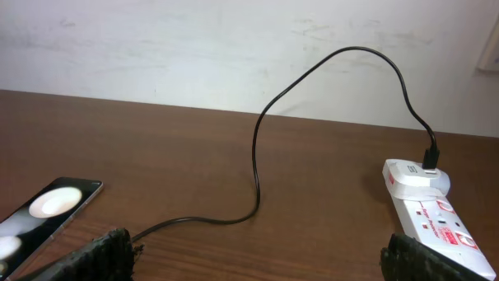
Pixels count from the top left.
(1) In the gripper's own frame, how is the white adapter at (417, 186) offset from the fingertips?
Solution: 194 millimeters right / 112 millimeters down / 209 millimeters forward
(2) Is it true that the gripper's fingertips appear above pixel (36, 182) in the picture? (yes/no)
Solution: No
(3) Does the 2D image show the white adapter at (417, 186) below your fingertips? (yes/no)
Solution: No
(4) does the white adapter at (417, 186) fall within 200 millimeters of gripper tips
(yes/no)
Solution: No
